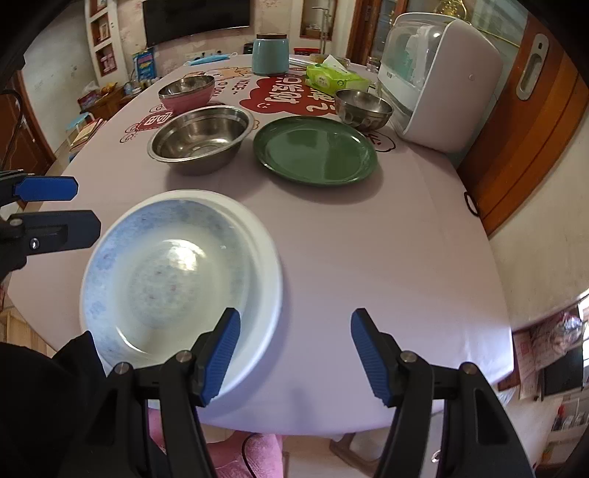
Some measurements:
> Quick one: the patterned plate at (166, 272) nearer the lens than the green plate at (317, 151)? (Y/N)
Y
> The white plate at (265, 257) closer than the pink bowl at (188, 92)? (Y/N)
Y
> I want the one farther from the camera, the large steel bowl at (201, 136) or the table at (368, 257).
The large steel bowl
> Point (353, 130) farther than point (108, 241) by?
Approximately 13.5 cm
